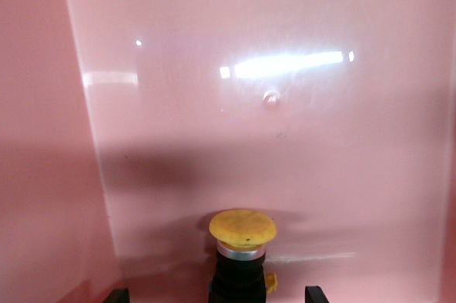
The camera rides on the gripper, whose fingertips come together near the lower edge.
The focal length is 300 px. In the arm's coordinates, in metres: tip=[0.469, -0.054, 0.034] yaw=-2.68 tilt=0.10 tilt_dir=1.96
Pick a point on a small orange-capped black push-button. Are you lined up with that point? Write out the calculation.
Small orange-capped black push-button: at (239, 277)
Where the gripper would land: (218, 283)
Error right in the picture ≈ 0.012 m
Error up in the picture ≈ 0.006 m
Picture right, in the arm's axes = (cos(yaw), sin(yaw)) = (cos(-2.68), sin(-2.68)) = (-0.895, -0.445)
Picture up, in the arm's axes = (-sin(yaw), cos(yaw)) = (0.445, -0.895)
Move = error right · picture right + error up · picture up = 0.012 · (-0.895, -0.445) + 0.006 · (0.445, -0.895) = (-0.008, -0.011) m
Goal = tip + move = (0.469, -0.054) + (-0.008, -0.011) = (0.461, -0.065) m
Distance to move = √((-0.008)² + (-0.011)²) = 0.014 m
Lined up (within 0.02 m)? 0.014 < 0.02, so yes
